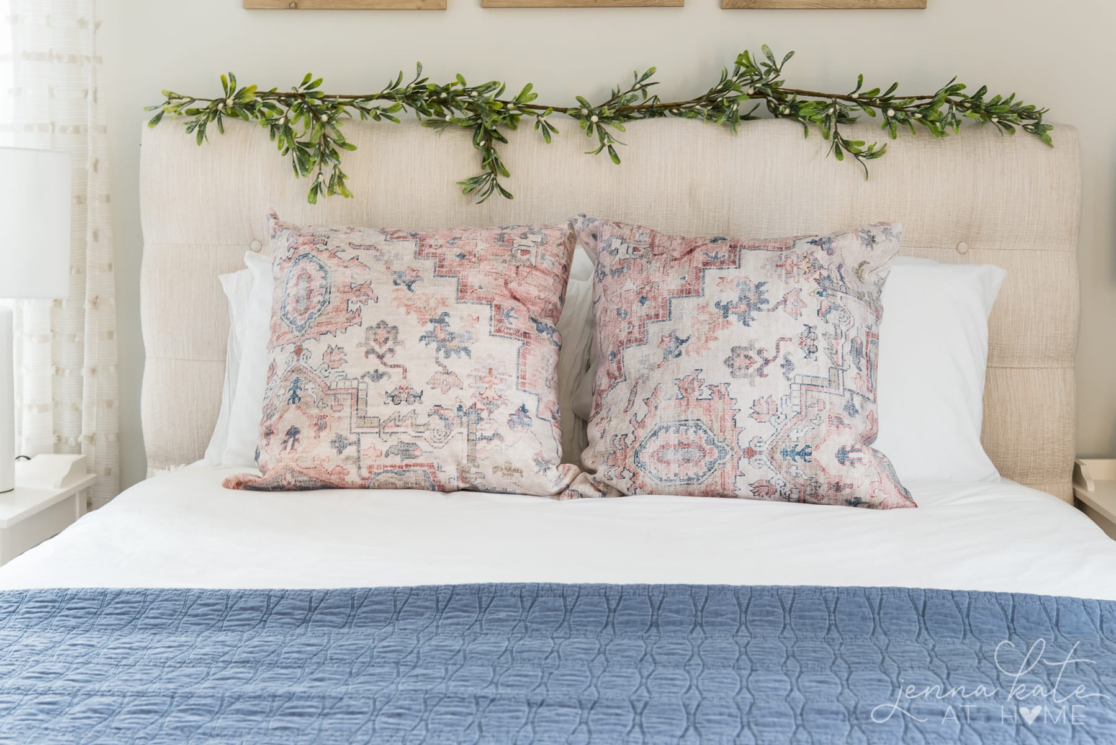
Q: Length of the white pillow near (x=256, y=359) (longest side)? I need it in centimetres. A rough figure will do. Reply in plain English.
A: It measures roughly 61 centimetres.
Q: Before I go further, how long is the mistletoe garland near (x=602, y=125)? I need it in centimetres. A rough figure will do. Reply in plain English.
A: 162 centimetres end to end.
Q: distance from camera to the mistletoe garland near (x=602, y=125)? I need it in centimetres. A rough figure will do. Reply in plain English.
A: Estimated at 229 centimetres.
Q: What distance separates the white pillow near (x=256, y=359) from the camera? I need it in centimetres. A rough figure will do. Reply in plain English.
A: I'd say 209 centimetres.
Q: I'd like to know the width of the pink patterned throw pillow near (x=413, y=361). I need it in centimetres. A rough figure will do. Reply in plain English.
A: Something like 44 centimetres.
